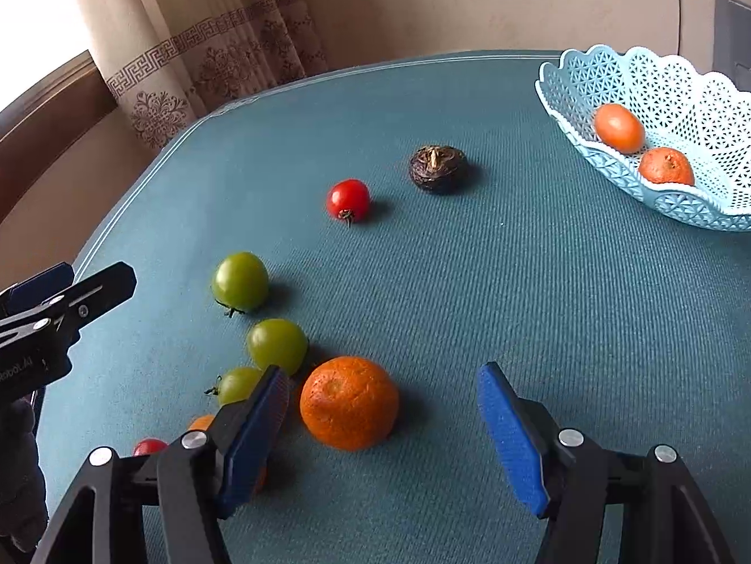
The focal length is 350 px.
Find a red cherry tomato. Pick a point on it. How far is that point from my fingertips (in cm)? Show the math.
Where the fingertips would meet: pixel (384, 375), depth ≈ 12.9 cm
Red cherry tomato: pixel (349, 197), depth ≈ 21.6 cm
Forward = object depth - fingertip depth = 21.6 - 12.9 = 8.7 cm
Right of the fingertips ≈ -2.2 cm
Down from the fingertips ≈ -8.8 cm
Straight-line distance = √(forward² + right² + down²) = √(8.7² + (-2.2)² + (-8.8)²) = 12.6 cm
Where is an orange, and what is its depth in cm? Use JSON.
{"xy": [349, 399], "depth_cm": 12.4}
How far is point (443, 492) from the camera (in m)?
0.120
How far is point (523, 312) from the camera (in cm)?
15.9
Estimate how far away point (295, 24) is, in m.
1.056
